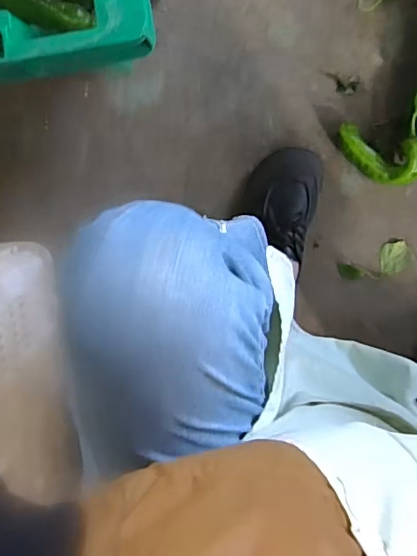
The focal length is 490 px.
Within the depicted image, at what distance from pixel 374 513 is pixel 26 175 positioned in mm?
662

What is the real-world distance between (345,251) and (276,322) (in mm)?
342

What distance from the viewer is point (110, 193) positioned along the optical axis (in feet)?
2.427

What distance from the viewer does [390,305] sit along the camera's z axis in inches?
30.95

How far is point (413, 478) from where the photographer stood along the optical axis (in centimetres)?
26.0

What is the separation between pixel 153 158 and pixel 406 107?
0.366 meters

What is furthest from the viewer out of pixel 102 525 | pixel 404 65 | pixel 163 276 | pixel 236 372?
pixel 404 65

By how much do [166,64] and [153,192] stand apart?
0.188 m

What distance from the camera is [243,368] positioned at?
1.204ft

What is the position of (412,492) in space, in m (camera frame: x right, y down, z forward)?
(0.093, 0.096, 0.248)

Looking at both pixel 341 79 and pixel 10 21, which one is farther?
pixel 341 79

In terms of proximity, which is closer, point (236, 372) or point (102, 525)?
point (102, 525)

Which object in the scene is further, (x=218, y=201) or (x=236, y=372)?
(x=218, y=201)

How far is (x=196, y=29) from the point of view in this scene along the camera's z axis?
66.5 centimetres

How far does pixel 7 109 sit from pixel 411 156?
572mm

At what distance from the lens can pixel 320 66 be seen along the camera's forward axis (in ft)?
2.240

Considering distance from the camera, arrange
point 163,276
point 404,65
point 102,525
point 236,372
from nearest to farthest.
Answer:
1. point 102,525
2. point 163,276
3. point 236,372
4. point 404,65

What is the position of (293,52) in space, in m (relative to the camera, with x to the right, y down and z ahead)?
(0.119, -0.323, 0.672)

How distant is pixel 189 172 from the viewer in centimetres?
72.9

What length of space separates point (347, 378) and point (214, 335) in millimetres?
304

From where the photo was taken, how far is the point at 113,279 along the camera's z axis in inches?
11.31

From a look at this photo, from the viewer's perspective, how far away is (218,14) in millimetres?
660

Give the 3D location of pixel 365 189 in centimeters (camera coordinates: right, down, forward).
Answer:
(22.8, -13.6, 72.5)
